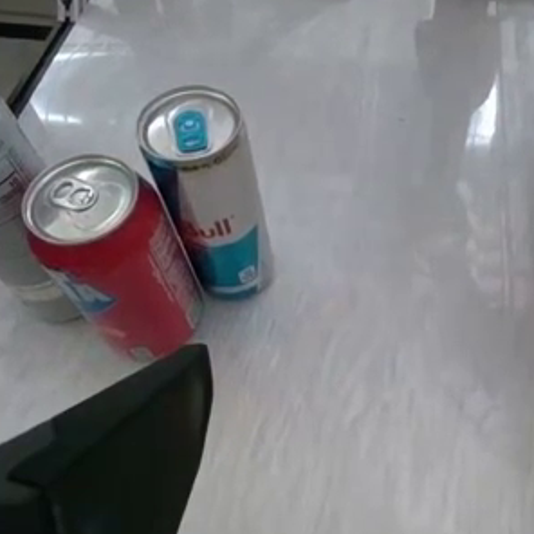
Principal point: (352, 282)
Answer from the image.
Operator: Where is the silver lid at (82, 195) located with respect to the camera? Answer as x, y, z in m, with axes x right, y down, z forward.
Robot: (-0.124, -0.039, 0.270)
